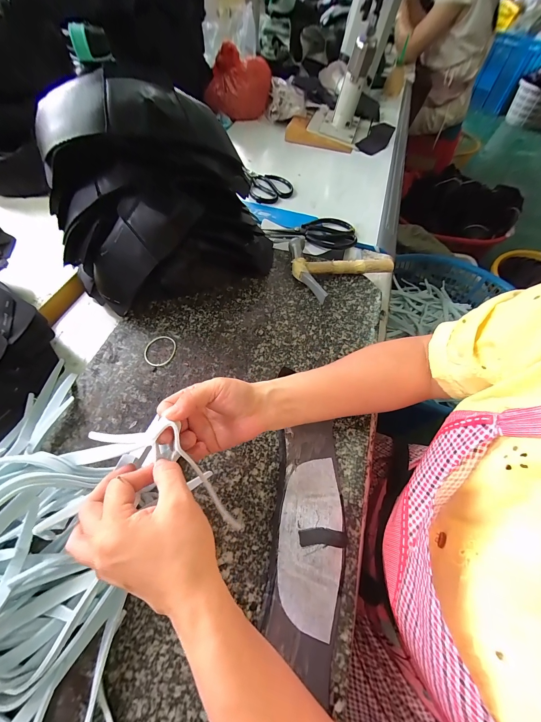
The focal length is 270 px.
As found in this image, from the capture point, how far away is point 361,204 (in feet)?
3.16

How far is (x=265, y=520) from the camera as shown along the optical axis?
28.7cm

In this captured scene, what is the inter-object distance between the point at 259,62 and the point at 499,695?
119.7cm

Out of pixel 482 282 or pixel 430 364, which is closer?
pixel 430 364

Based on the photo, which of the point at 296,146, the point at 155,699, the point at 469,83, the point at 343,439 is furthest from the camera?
the point at 469,83

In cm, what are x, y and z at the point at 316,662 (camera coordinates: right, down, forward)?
(4.0, 25.8, 23.0)

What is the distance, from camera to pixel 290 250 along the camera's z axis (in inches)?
19.76

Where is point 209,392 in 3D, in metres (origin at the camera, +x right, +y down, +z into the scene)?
(-0.055, 0.029, 0.246)

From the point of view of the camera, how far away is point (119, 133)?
0.29m

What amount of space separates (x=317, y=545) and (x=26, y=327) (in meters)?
0.43

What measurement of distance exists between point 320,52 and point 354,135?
0.28 m

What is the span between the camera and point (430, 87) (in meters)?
1.04

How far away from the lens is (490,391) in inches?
9.23

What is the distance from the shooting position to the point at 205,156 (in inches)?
13.06

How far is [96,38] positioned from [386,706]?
3.397 feet

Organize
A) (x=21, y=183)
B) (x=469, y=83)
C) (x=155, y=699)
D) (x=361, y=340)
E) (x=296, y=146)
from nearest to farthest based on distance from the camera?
(x=155, y=699) < (x=361, y=340) < (x=21, y=183) < (x=296, y=146) < (x=469, y=83)

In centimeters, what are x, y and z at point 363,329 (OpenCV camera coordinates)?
(14.6, -4.8, 42.9)

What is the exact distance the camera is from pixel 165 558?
16.7cm

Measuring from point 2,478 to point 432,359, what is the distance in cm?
41.6

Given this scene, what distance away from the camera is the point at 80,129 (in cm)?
27.8

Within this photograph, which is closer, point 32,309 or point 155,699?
point 155,699

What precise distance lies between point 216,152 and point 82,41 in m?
0.34

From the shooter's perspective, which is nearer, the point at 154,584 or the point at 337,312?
the point at 154,584
